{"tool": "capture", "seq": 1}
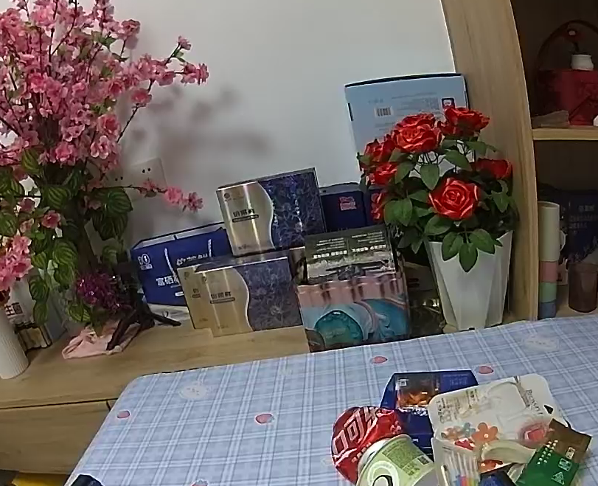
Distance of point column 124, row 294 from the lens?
110.5 cm
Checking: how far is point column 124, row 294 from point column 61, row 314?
28.4 cm
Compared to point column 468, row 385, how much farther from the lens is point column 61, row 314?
63.8 cm
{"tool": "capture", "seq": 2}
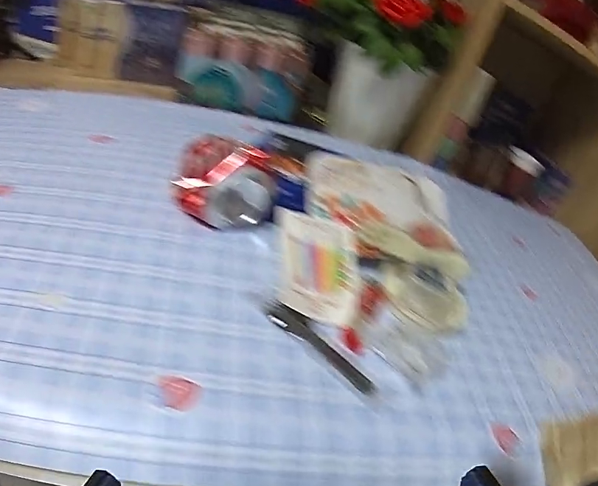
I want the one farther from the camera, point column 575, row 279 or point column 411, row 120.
point column 411, row 120
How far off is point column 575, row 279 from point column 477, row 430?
46.8 cm
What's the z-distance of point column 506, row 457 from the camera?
29.3 cm
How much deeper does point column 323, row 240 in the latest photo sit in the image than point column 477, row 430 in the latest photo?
9.0 cm
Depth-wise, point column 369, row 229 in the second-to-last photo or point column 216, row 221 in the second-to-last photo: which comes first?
point column 369, row 229 in the second-to-last photo
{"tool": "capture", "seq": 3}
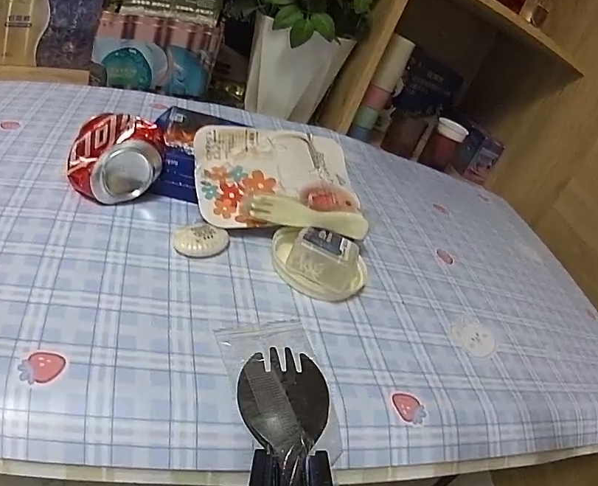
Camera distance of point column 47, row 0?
66.7 cm
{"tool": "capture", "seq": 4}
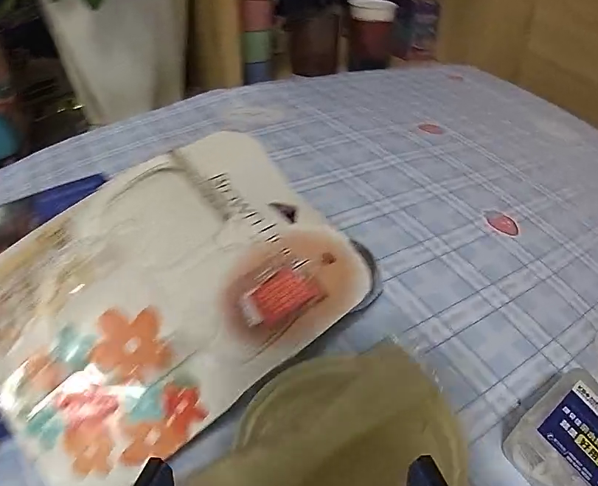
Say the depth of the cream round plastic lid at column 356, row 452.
16.8 cm
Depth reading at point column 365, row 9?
57.5 cm
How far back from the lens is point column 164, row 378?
15.9 cm
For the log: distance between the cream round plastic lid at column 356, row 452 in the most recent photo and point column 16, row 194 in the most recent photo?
34.5 cm
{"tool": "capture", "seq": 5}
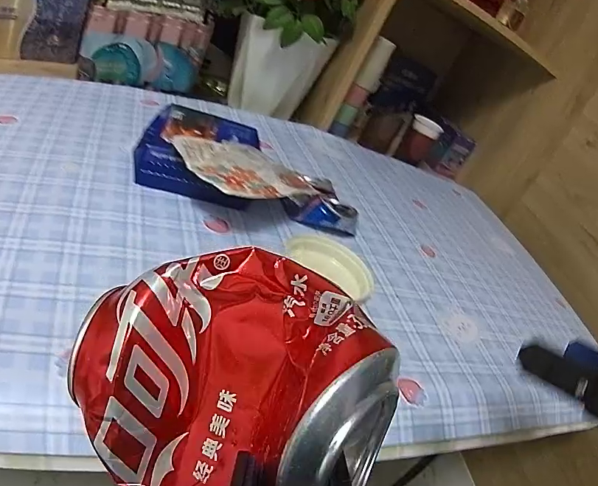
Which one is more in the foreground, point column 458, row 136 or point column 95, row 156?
point column 95, row 156
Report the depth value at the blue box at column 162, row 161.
42.6 cm
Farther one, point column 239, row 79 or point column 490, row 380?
point column 239, row 79
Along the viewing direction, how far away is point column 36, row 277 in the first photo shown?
105.4 cm
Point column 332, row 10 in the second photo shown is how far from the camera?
67.8 cm
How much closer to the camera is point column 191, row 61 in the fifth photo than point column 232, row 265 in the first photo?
29.6 cm
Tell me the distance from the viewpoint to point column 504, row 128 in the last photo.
94.5 cm
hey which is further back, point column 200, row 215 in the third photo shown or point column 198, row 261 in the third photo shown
point column 200, row 215 in the third photo shown
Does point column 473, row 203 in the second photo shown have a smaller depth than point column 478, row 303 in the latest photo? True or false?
false
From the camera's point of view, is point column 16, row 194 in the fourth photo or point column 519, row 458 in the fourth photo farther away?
point column 16, row 194 in the fourth photo
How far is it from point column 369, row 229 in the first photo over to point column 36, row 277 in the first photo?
84.5 cm
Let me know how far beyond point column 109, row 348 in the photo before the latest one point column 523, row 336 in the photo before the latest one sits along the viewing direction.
6.3 cm
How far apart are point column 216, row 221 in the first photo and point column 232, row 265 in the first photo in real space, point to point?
23.0 cm
